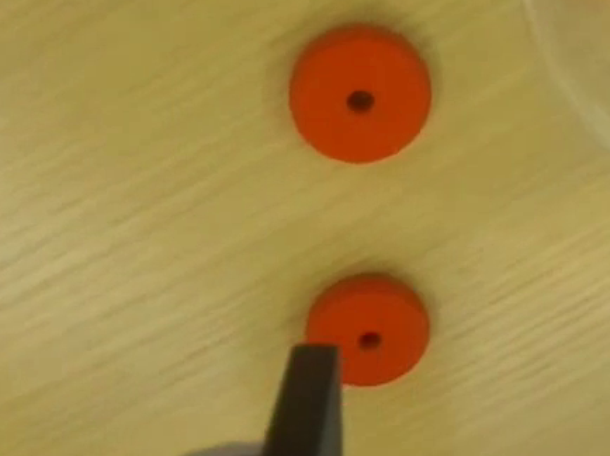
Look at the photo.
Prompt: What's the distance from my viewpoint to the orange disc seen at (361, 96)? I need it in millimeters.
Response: 272 mm

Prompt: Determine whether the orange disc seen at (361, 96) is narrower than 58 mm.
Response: yes

